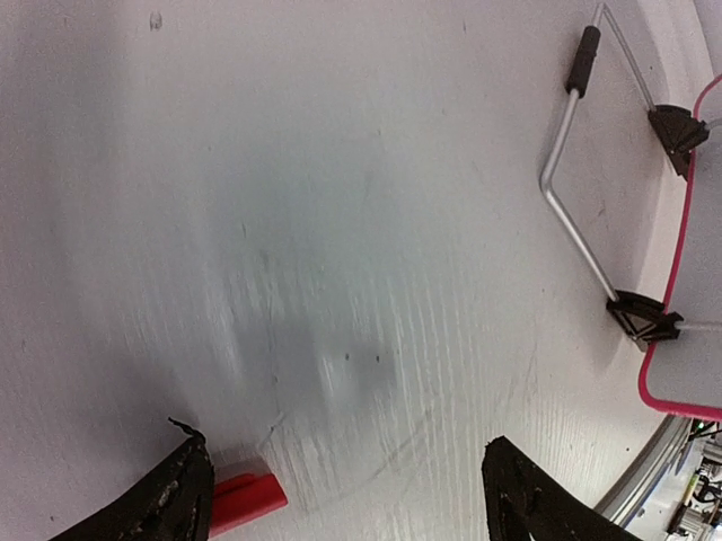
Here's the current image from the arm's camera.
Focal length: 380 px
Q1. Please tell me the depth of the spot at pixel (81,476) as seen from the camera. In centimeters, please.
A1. 7.9cm

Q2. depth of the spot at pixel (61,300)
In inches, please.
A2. 3.0in

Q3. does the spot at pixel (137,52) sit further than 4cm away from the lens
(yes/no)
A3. Yes

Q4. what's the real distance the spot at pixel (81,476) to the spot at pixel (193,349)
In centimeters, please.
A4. 5.4cm

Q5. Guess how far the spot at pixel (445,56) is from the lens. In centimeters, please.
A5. 12.1cm

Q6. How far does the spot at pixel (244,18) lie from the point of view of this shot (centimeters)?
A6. 9.0cm

